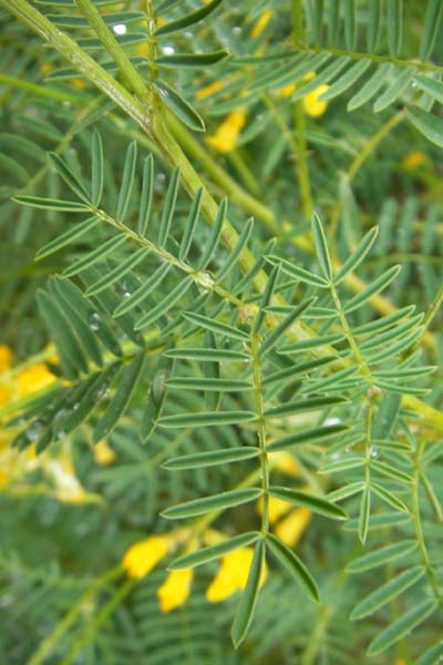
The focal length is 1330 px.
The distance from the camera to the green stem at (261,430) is 21 cm.
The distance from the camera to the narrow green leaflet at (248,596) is 20 cm.
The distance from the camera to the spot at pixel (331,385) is 21 cm.
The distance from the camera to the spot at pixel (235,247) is 21 cm.
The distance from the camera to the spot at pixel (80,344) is 26 cm.
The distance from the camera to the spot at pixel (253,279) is 22 cm.
